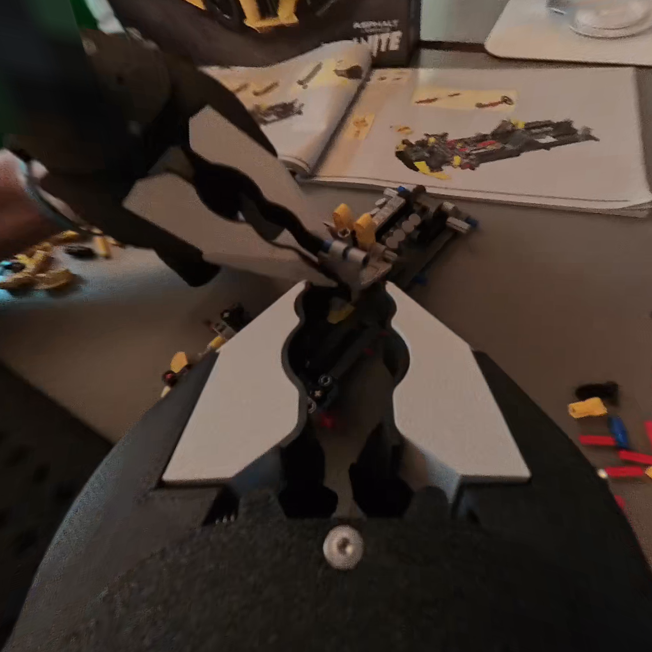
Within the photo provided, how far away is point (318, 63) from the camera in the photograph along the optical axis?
0.359m

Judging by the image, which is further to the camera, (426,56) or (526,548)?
(426,56)

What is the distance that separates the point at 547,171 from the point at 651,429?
0.197 metres

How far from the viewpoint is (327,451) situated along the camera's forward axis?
18.5 cm

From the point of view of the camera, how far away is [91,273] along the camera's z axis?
29.5cm

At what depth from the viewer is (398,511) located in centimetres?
16.3

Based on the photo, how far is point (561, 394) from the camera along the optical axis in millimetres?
172

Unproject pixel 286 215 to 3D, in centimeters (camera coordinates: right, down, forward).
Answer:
(-1.9, -5.4, 16.3)

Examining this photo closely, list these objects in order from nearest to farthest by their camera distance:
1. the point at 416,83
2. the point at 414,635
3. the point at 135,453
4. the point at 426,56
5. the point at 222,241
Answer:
the point at 414,635 → the point at 135,453 → the point at 222,241 → the point at 416,83 → the point at 426,56

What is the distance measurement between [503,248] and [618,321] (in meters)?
0.081

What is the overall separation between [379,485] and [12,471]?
0.201 metres

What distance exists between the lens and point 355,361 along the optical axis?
0.677ft

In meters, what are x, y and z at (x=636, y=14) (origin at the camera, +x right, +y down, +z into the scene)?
(0.317, -0.319, 0.307)

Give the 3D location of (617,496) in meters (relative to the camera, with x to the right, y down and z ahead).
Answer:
(0.136, 0.079, 0.146)

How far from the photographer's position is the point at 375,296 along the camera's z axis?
200 mm

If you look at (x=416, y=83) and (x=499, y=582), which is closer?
(x=499, y=582)

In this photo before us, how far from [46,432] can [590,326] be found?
32.6 centimetres

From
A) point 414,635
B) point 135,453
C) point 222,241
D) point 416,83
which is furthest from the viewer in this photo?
point 416,83

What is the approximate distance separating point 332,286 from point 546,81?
328mm

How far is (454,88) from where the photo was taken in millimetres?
320

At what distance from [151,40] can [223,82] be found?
126 millimetres

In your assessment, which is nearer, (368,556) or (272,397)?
(368,556)

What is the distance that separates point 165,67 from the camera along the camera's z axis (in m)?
0.158
